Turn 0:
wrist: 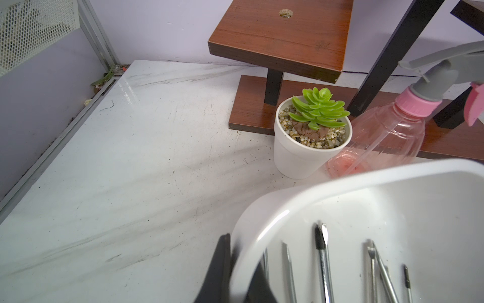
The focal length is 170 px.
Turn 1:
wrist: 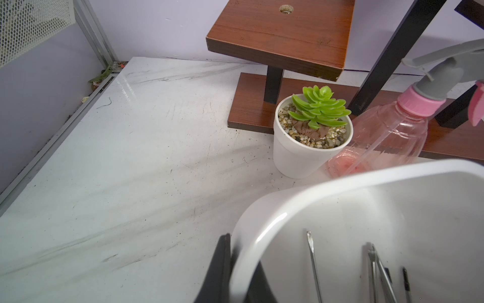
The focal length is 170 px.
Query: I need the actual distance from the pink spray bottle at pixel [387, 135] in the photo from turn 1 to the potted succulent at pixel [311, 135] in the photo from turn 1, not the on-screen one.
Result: 0.08 meters
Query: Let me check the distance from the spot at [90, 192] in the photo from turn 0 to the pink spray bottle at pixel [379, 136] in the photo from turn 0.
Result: 0.40 meters
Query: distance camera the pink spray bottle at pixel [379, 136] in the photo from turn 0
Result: 0.20 meters
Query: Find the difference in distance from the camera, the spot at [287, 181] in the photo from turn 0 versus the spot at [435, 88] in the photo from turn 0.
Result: 0.11 meters
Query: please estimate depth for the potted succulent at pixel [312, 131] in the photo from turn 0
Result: 0.21 meters
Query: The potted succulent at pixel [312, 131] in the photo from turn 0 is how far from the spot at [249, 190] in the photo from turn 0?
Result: 0.12 meters
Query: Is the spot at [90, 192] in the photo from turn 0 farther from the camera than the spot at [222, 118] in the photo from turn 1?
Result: Nope
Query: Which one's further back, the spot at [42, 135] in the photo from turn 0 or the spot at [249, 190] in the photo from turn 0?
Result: The spot at [42, 135] in the photo from turn 0
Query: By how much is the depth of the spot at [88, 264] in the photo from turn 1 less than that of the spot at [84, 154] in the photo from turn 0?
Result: 0.09 meters
